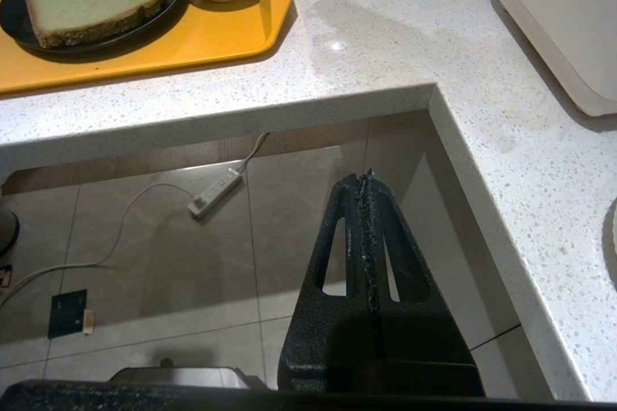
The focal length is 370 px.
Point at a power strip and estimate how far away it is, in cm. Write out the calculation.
Location: (207, 198)
Endpoints: (191, 213), (236, 171)
Apparent span = sqrt((236 - 191)^2 + (213 - 171)^2) = 62 px
Actual span: about 21.0 cm
Depth = focal length * actual span / apparent span = 370 * 21.0 / 62 = 125.3 cm
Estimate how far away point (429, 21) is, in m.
0.414
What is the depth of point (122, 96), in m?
0.365
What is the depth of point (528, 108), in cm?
34.7
